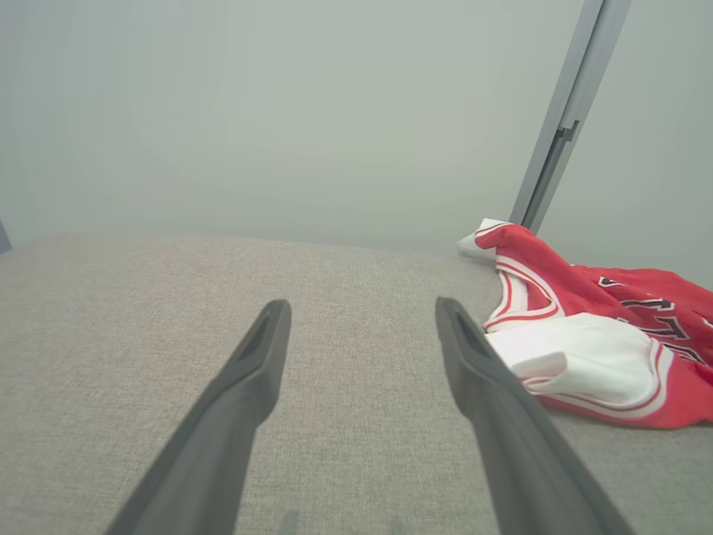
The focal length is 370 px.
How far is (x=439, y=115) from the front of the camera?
577 millimetres

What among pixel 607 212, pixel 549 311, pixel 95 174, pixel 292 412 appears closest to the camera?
pixel 292 412

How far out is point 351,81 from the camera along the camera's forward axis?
21.52 inches

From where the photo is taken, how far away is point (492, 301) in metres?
0.329

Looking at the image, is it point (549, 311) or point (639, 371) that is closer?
point (639, 371)

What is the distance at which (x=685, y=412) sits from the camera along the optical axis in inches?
8.62

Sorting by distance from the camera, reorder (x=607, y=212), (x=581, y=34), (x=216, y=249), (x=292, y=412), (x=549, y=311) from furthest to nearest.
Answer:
(x=607, y=212) → (x=581, y=34) → (x=216, y=249) → (x=549, y=311) → (x=292, y=412)

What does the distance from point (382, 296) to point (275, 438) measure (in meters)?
0.153

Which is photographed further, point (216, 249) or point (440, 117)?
point (440, 117)

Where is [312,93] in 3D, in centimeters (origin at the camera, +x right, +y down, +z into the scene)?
(-6.8, -26.3, 55.4)

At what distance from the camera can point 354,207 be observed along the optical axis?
65.5cm

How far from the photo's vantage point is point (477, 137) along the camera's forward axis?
1.959 ft

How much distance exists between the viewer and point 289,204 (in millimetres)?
648

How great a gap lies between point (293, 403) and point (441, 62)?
1.737 ft

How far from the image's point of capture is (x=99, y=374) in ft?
0.719

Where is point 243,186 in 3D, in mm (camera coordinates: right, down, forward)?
(-191, -136, 627)

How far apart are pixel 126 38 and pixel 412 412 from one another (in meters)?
0.612

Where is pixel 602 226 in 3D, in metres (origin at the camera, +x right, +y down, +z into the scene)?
(0.476, -0.079, 0.690)

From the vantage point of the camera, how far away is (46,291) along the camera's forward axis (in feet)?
0.944

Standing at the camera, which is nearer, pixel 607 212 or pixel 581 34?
pixel 581 34

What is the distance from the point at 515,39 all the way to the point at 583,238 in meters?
0.398

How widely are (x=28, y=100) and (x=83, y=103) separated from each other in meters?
0.083

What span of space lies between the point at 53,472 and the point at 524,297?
337 mm
